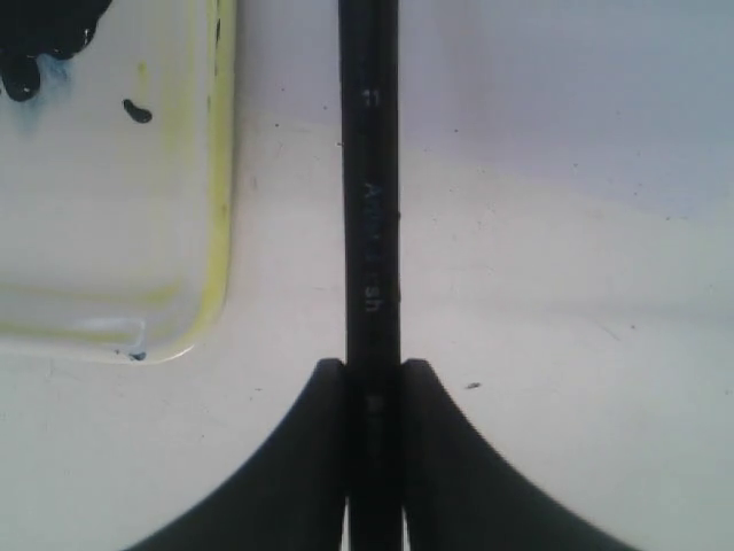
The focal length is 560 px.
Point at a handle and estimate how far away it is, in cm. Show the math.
Pixel: (371, 206)
Opposite edges: (345, 275), (398, 275)
Apparent size = 398 - 345 = 53 px
Actual size ≈ 1.1 cm
Depth = focal length × actual size / apparent size = 560 × 1.1 / 53 = 11.6 cm
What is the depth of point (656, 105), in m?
0.180
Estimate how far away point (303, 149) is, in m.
0.191
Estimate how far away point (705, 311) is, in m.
0.195
